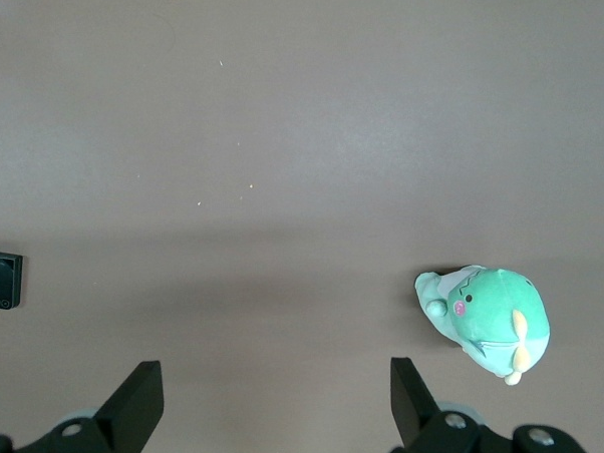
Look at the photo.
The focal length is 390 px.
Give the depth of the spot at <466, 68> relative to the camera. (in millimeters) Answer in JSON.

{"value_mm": 535}

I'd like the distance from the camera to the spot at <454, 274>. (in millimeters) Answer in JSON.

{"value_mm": 515}

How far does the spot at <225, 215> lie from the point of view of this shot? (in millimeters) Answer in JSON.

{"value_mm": 572}

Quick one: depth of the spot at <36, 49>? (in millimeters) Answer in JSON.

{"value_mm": 549}

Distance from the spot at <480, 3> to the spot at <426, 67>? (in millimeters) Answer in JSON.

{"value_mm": 109}

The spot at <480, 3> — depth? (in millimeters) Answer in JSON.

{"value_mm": 524}

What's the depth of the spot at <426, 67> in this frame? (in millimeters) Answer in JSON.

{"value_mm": 537}

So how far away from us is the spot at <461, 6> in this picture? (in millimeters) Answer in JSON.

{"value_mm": 525}

